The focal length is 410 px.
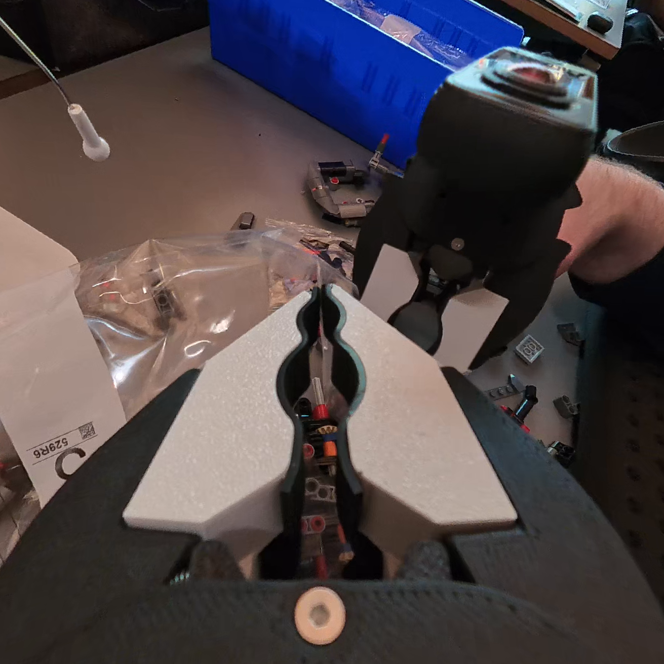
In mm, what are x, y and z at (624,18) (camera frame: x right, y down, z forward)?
(1048, -1127, 1499)

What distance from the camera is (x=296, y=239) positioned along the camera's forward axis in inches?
12.53

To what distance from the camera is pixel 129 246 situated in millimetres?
264

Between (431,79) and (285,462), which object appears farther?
(431,79)

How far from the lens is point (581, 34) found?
4.029 ft

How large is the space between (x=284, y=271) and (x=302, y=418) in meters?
0.115

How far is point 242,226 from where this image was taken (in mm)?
310

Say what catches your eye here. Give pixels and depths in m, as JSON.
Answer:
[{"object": "blue bin", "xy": [342, 25], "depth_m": 0.353}, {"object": "white label", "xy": [47, 383], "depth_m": 0.175}, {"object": "tabletop", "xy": [163, 183], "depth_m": 0.316}]

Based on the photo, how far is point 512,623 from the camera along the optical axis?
4.9 cm

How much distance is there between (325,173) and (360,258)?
18.6 cm

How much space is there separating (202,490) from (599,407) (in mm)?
307

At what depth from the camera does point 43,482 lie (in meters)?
0.169

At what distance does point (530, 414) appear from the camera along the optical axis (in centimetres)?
29.8

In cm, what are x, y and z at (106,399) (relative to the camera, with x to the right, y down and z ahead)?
(-10.4, 3.1, 18.5)

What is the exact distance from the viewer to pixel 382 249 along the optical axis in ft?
0.683

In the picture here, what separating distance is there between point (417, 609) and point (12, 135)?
0.395 meters
